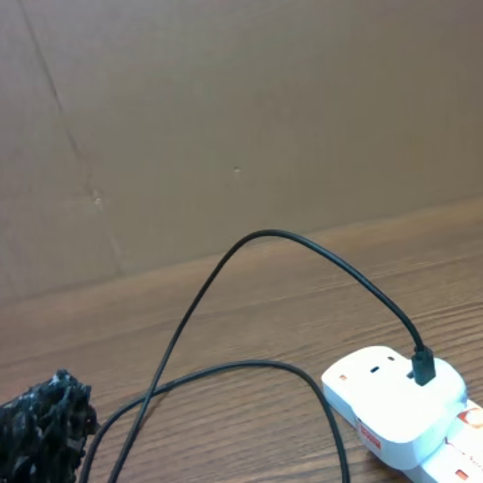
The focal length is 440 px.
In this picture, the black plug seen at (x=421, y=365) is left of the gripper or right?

Right.

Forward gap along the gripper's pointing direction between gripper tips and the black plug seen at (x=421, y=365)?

13.6 centimeters.

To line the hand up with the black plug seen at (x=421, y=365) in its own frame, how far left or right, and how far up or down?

Right: 6.8 centimeters / down: 10.7 centimeters.

